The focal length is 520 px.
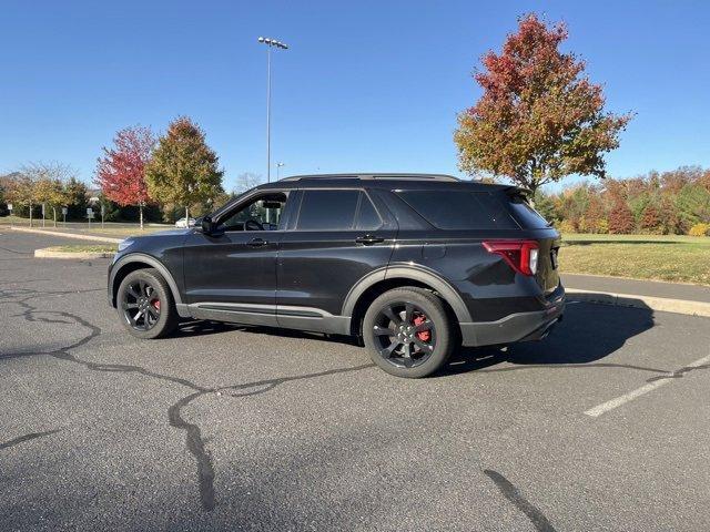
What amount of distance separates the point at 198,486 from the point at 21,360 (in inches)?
128

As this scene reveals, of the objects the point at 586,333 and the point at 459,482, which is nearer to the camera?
the point at 459,482

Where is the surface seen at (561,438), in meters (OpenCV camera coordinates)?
(1.38, 1.15, 3.46)

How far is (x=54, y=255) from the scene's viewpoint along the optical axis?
16.0m

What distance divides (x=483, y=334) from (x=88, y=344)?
13.7 feet

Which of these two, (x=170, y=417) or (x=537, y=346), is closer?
(x=170, y=417)

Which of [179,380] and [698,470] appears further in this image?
[179,380]

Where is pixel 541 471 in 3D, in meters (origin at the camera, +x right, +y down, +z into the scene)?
(1.08, 1.19, 3.01)

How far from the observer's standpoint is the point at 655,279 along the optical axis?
10.8 m

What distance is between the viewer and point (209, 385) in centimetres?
436

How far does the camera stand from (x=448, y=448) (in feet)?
10.8

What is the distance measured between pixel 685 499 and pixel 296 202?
3898 millimetres

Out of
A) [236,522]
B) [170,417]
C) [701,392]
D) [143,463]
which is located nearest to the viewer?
[236,522]

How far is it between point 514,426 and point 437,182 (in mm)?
2276

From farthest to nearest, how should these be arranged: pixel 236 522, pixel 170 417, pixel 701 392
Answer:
pixel 701 392, pixel 170 417, pixel 236 522

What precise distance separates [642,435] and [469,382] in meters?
1.39

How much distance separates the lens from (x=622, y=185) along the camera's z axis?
74312mm

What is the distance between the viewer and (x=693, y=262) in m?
12.4

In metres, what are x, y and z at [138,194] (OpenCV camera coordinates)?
(-16.50, -5.44, 39.59)

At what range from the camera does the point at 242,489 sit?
275 centimetres

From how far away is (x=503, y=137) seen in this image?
55.2 ft

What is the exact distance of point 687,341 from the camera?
20.3 ft

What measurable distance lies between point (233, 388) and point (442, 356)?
1782 mm
